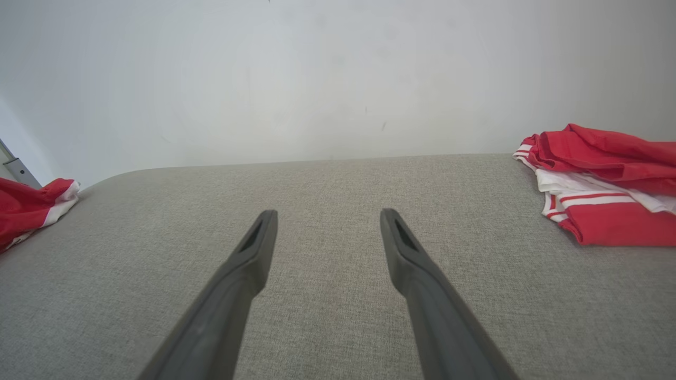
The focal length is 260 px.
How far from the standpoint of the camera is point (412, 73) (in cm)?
44.5

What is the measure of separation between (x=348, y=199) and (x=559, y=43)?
1.327 feet

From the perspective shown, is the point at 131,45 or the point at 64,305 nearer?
the point at 64,305

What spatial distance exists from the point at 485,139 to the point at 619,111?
20.1cm

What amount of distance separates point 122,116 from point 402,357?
2.698 ft

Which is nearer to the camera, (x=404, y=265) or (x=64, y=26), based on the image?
(x=404, y=265)

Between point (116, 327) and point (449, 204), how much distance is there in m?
0.293

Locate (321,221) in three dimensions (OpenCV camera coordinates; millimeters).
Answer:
(-15, 32, 252)

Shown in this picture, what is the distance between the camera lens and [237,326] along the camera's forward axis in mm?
67

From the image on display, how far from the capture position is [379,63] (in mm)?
448

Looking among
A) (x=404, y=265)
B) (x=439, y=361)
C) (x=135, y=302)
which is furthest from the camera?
(x=135, y=302)

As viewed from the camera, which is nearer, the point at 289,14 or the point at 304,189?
the point at 304,189

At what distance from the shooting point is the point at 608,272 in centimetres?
16.2

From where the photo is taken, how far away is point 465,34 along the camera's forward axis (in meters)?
0.396

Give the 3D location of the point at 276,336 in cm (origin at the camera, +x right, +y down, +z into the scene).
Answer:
(-3.9, 9.4, 16.4)

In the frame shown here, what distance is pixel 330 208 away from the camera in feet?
0.878

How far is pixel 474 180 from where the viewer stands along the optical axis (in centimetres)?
28.0

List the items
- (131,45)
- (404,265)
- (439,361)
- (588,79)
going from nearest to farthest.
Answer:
(439,361) < (404,265) < (588,79) < (131,45)

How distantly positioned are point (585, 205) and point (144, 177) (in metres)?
0.598

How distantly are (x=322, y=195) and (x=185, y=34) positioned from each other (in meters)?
0.474

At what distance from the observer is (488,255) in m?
0.189

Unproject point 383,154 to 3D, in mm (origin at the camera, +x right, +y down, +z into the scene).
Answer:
(95, -69, 535)

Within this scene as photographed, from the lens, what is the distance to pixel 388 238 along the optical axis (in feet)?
0.312
